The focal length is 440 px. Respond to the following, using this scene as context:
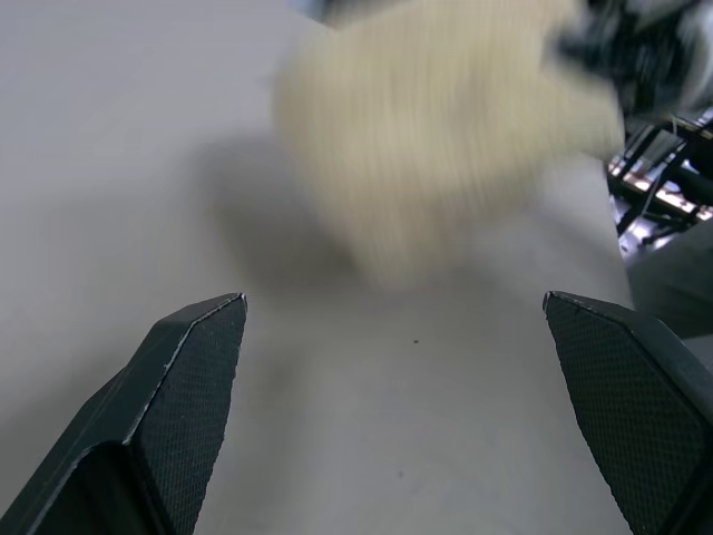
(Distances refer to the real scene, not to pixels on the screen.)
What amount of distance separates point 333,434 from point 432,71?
132 millimetres

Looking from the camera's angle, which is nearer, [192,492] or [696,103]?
[192,492]

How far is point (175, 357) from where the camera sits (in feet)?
0.22

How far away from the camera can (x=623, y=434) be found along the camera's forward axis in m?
0.07

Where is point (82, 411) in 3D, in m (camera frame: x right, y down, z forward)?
(-0.039, 0.020, 0.061)

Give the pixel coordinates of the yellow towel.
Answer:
(433, 124)

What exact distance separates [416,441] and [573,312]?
93 mm

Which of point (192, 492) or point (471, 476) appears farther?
point (471, 476)

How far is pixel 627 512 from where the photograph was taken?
70 mm

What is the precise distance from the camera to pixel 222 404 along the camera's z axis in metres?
0.09

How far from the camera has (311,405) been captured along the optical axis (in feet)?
0.50

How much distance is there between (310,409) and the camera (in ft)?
0.50

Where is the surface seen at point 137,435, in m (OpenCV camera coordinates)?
(-0.028, 0.022, 0.056)

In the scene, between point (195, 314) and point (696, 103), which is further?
point (696, 103)

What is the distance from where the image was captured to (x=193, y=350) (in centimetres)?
7.3

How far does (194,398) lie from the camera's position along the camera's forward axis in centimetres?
7.2

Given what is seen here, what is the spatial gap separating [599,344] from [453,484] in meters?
0.10
